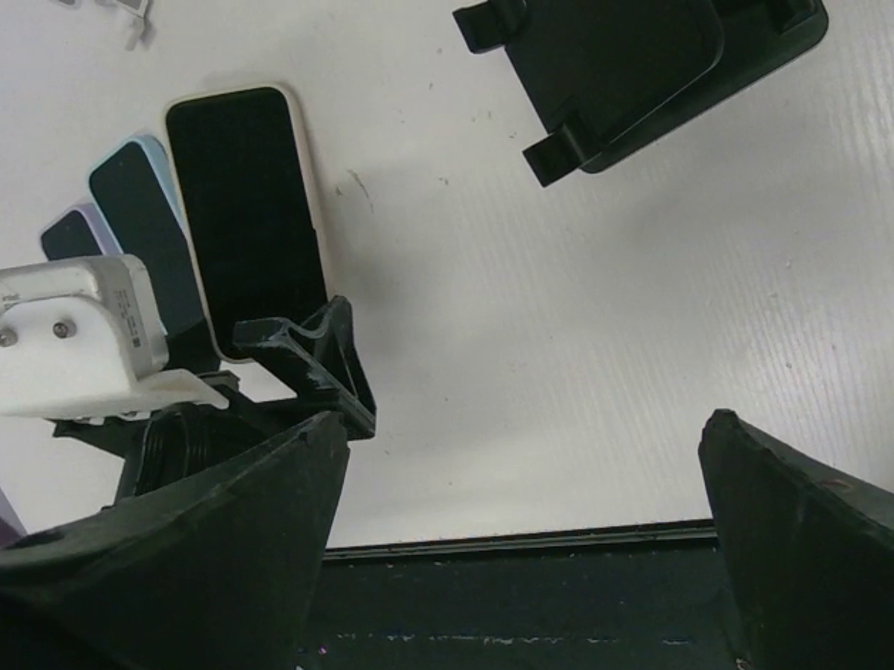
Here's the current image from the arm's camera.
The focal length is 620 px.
[request] What sign is the phone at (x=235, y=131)'s horizontal offset from centre if rightward counts as positive, negative or positive?
[reply] Negative.
[request] Suppose the photo fades out column by column, beginning on the right. Is the phone gone before the middle of the picture?
[reply] No.
